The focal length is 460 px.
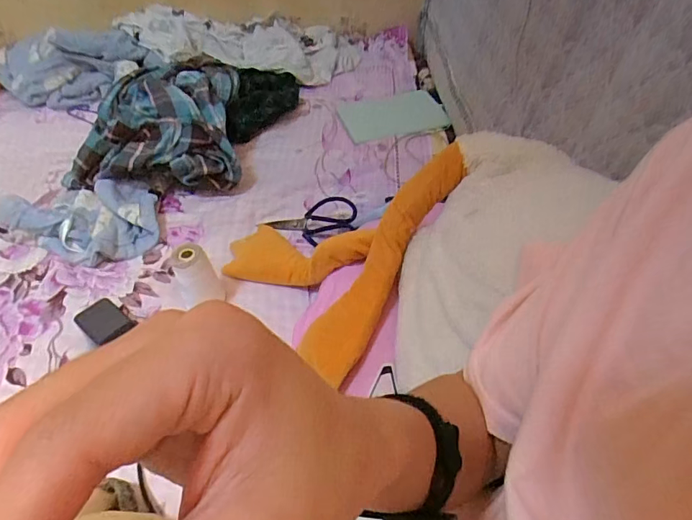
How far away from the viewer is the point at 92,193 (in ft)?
2.984

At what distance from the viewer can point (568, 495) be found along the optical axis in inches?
8.93

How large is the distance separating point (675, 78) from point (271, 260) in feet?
1.803

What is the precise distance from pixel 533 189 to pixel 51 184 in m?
0.980

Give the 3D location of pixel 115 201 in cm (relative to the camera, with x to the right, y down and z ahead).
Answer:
(-43.0, -10.9, 85.4)

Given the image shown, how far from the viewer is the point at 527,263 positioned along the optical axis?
39.0 centimetres

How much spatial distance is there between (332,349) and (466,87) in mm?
782

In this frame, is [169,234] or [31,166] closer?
[169,234]

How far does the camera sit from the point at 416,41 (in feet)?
4.504

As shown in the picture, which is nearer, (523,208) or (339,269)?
(523,208)

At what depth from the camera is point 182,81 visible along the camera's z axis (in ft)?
3.118

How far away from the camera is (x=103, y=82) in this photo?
119.4cm

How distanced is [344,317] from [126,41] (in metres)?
1.059

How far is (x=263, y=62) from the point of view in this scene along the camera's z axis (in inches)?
51.95

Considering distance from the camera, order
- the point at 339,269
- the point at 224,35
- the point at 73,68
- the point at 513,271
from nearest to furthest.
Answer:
the point at 513,271 < the point at 339,269 < the point at 73,68 < the point at 224,35

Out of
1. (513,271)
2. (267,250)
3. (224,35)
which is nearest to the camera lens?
(513,271)

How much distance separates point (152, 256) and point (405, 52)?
3.185ft

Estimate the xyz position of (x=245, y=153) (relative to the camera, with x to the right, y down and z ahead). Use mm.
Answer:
(-233, -249, 1067)

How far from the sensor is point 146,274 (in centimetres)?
76.8

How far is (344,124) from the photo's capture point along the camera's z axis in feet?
3.932

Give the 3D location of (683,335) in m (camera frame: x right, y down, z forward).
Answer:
(0.156, 0.035, 0.212)

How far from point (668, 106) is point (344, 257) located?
15.43 inches

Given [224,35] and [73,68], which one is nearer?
[73,68]
